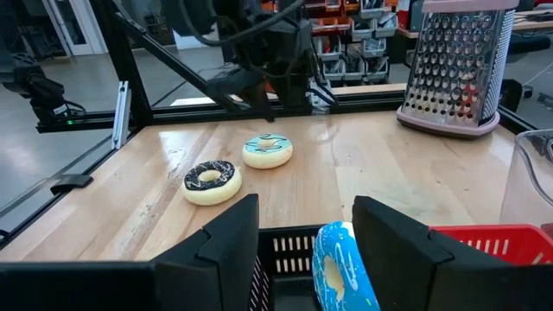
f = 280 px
- Moving straight at a fixed speed, which of the pale doughnut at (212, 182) or the blue-iced donut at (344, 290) would take the camera fewer seconds to touch? Format: JSON
- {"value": "the blue-iced donut"}
- After a left-right flip of the image, is the blue-iced donut to the left or right of the metal grater? Format: JSON
- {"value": "right"}
- From the camera's perspective, if the gripper moves sideways to knock the pale doughnut aside, is the gripper side farthest from the pale doughnut its left or right? Format: JSON
- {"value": "right"}
- In a pixel editor, which arrow, left or right, would you hold to drag a marker placed on the blue-iced donut over to the pale doughnut? Format: JSON
- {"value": "left"}
- If the camera may only move in a straight line, which of the pale doughnut or the blue-iced donut is the longer trip to bump? Format: JSON
- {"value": "the pale doughnut"}
- If a vertical line through the gripper splits the frame and I delete the piece lacking the metal grater, is it the right or left piece that gets deleted? Format: JSON
- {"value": "left"}
